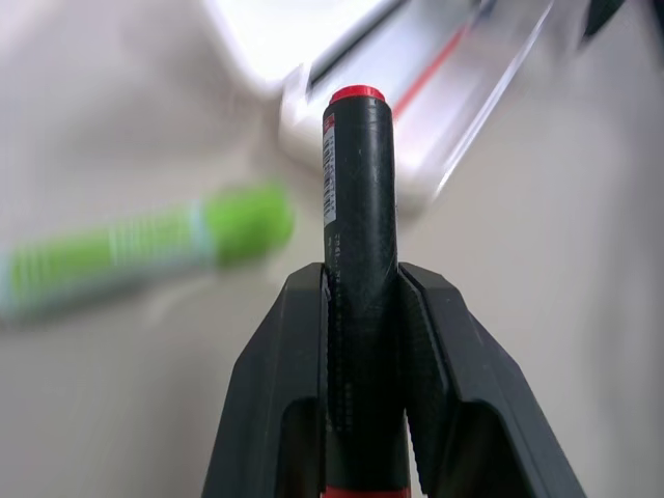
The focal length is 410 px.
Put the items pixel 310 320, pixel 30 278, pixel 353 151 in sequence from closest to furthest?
pixel 310 320
pixel 353 151
pixel 30 278

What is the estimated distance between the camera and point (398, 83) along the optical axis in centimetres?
21.0

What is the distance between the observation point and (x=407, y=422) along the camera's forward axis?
81 mm

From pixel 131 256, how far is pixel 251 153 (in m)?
0.07

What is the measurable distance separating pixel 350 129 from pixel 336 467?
0.07 meters

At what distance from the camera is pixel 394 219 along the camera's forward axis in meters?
0.10

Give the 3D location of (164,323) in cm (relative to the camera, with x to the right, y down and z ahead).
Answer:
(-5.9, 2.6, 14.4)

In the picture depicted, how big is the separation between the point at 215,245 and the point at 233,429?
4.30 inches

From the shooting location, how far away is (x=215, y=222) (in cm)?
16.2

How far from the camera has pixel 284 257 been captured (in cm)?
16.3

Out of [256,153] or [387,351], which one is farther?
[256,153]

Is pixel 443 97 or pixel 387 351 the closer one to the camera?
pixel 387 351

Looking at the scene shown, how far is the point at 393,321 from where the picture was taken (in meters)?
0.09

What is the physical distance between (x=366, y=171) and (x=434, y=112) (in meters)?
0.13

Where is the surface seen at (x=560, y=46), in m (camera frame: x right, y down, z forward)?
(0.141, -0.126, 0.248)

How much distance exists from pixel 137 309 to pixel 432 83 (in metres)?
0.18

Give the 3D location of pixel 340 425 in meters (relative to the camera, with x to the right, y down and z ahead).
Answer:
(0.002, 0.034, 0.079)

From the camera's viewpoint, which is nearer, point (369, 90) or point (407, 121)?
point (369, 90)

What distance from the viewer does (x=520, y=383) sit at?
62 mm

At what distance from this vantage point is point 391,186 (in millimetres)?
98

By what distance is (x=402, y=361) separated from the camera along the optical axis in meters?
0.08

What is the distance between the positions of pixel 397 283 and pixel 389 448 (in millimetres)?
33

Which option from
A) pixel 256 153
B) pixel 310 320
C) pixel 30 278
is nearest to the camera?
pixel 310 320
